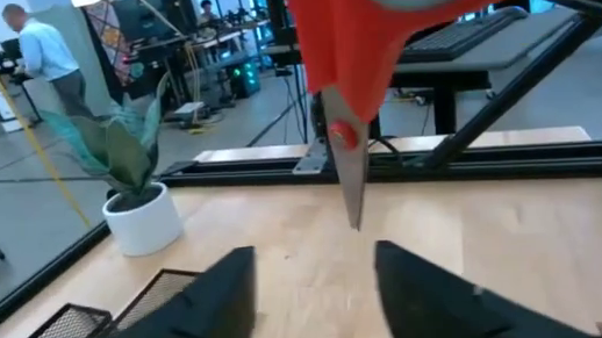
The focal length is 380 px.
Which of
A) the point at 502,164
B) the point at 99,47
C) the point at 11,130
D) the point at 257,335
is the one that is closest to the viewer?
the point at 257,335

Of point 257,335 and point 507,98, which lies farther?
point 507,98

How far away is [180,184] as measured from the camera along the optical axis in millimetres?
739

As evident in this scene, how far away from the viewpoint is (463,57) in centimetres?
93.5

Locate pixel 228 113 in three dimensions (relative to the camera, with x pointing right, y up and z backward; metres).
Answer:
(-0.896, 0.678, -4.600)

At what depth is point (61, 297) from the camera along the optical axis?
18.78 inches

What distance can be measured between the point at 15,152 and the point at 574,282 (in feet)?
19.220

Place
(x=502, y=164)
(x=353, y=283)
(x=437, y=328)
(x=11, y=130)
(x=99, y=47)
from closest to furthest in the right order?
1. (x=437, y=328)
2. (x=353, y=283)
3. (x=502, y=164)
4. (x=99, y=47)
5. (x=11, y=130)

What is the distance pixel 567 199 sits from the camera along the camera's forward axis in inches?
18.55

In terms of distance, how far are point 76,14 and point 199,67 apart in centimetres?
149.7

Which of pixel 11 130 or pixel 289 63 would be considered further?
pixel 11 130

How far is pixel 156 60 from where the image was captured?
4588 mm

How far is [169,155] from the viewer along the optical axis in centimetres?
372.1

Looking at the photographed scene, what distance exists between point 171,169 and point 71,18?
4564 millimetres

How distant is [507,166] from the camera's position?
21.03 inches

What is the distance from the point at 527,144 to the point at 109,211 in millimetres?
629

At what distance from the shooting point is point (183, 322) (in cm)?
6.0

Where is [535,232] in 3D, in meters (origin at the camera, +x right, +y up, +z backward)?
(0.258, -0.071, -0.426)

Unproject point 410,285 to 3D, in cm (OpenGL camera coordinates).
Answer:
(2.4, -2.6, -8.3)

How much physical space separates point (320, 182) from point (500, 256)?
29.8 centimetres

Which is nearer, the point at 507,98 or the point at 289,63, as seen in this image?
the point at 507,98

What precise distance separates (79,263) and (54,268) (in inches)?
1.38

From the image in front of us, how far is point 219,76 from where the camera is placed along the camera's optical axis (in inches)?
192.17
